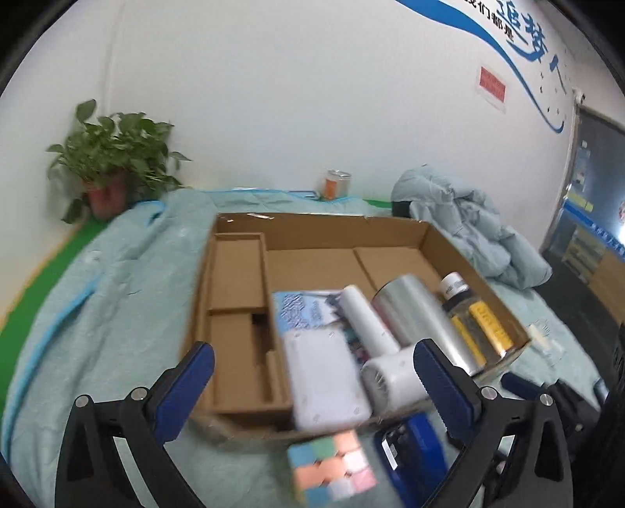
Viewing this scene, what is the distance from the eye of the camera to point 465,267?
1.333ft

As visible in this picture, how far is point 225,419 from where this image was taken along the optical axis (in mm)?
178

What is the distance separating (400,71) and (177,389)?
1070 mm

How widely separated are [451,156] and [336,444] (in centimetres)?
119.0

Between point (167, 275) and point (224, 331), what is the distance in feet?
0.763

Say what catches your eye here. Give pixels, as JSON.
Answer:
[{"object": "blue painted slogan", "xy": [523, 27]}, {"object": "pale teal quilt", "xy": [98, 320]}]

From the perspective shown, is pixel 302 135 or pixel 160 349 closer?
pixel 160 349

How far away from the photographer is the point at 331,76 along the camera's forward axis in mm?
636

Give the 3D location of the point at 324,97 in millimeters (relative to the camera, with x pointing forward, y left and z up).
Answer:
(683, -46, 601)

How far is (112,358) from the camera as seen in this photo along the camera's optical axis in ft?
0.800

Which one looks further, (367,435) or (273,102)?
(273,102)

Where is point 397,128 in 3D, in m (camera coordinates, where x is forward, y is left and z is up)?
(0.793, -0.344, 0.565)

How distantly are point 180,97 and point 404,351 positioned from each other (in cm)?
90.5

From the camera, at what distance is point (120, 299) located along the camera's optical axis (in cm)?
33.6

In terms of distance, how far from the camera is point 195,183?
0.767 metres

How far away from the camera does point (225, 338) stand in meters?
0.260

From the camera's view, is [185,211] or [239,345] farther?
[185,211]

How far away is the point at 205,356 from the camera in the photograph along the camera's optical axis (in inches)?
3.86
